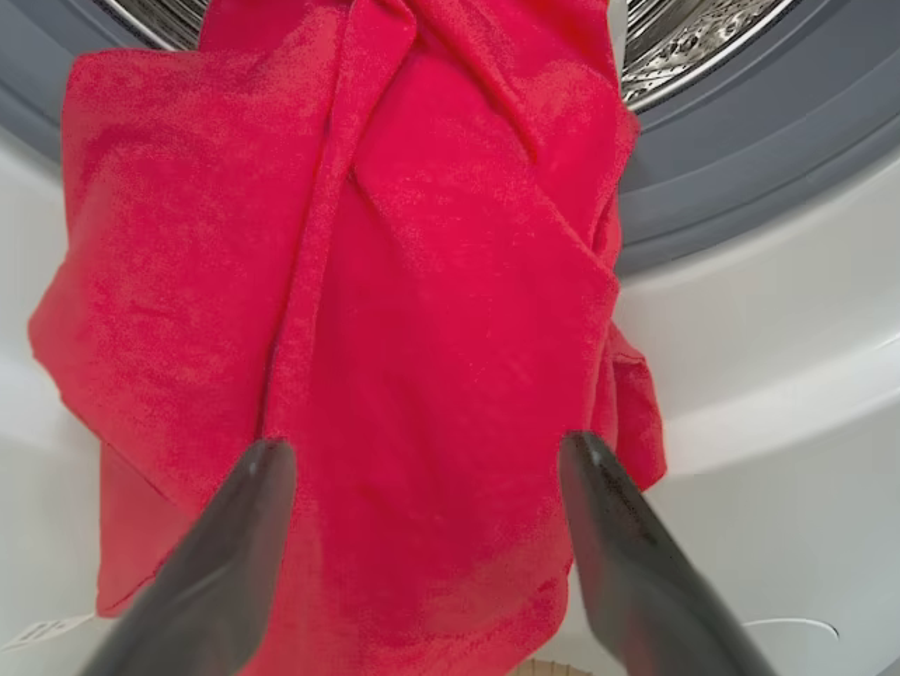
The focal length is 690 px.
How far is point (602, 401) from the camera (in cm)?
16.7
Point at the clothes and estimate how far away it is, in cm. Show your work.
Location: (391, 268)
Edge pixels: (69, 410), (614, 274)
Span in pixels = √((614 − 69)² + (410 − 274)²) = 562 px
Real span ≈ 12.3 cm
Depth = focal length × real span / span in pixels = 690 × 12.3 / 562 = 15.1 cm
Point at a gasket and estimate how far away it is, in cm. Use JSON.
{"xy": [812, 126], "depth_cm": 16.8}
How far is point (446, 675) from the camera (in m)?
0.162
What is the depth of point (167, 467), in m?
0.147
